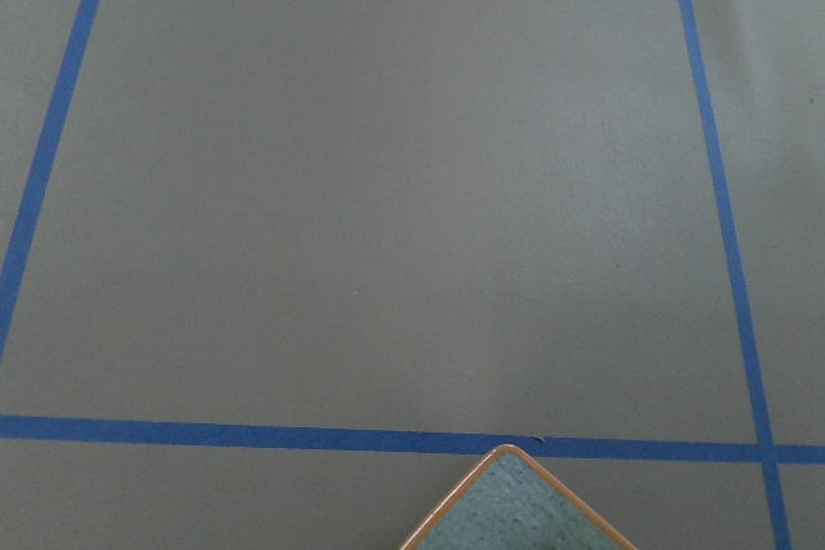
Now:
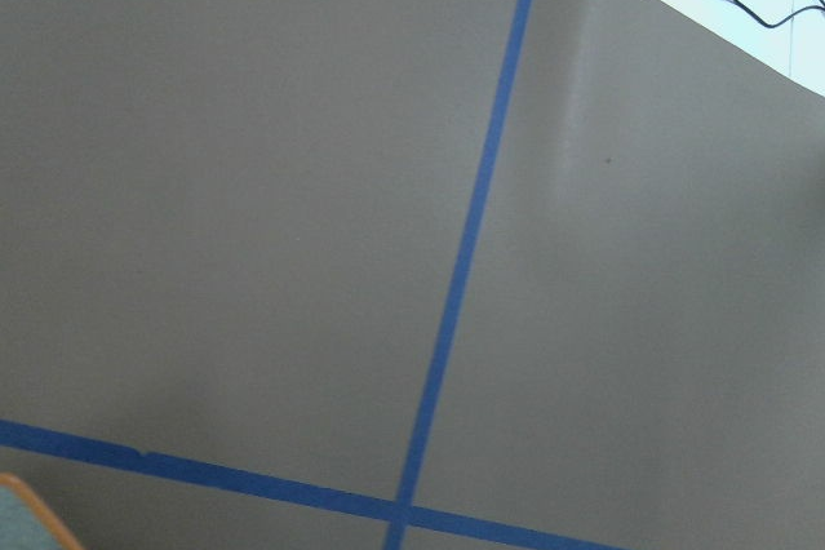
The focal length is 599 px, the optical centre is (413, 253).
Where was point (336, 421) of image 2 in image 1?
[680, 381]
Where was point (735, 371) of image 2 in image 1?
out of view
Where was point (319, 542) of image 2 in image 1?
[710, 492]
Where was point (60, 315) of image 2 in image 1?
[441, 339]
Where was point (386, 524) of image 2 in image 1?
[759, 465]
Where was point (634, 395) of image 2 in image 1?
out of view
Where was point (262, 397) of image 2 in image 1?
[614, 372]
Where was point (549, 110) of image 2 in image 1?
[742, 73]
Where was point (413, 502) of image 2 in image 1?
[774, 442]
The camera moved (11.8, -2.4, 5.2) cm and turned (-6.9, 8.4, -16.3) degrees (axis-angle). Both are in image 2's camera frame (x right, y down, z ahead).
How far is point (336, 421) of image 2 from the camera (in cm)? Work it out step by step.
In image 1: (680, 381)
Lens distortion: small
With the camera's turn undone = (680, 381) rotated by (6.9, -8.4, 16.3) degrees = (544, 356)
Parallax in x = 544 − 336 = 208 px
Pixels from centre = 544 − 413 = 131 px
Depth = (focal length × move right − pixels from centre × move ahead) ÷ parallax = (599 × 11.8 − 131 × 5.2) ÷ 208 = (7068.2 − 681.2) ÷ 208 = 6387 ÷ 208 = 30.7 cm
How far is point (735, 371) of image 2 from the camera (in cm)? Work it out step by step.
In image 1: out of view, so can't triangulate
Estimated depth ≈ 42.5 cm
